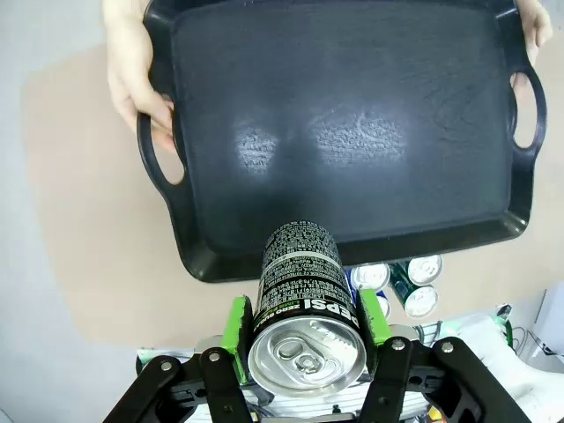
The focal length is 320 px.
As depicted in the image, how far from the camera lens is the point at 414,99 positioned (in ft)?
0.96

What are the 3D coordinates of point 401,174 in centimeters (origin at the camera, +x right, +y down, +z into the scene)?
(12.4, -4.3, 31.4)

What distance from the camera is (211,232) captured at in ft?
1.11

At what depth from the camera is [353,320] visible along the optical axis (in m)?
0.12

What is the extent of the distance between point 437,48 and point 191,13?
0.26 metres

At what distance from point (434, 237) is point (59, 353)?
247.3 cm

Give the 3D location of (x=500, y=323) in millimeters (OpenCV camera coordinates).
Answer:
(624, 311, 725)

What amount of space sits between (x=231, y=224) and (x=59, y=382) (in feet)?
8.62

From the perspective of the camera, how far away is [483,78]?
280mm

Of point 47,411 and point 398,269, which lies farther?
point 47,411

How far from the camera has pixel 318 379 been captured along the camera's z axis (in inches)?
4.73

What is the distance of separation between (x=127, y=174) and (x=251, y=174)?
0.29 metres

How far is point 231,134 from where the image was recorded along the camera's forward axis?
1.011 ft

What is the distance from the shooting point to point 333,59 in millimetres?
285

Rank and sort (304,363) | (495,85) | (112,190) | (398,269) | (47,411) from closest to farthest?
(304,363)
(495,85)
(398,269)
(112,190)
(47,411)

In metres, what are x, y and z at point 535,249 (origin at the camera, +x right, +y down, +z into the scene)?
(0.551, 0.075, 0.535)

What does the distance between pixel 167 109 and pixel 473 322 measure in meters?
0.86

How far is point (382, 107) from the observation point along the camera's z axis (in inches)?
11.65

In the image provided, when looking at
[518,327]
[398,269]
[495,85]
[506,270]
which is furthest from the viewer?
[518,327]

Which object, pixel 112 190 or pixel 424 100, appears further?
pixel 112 190

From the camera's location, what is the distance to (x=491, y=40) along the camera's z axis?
26.6cm

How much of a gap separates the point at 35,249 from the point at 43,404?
1768 millimetres

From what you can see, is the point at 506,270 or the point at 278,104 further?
the point at 506,270
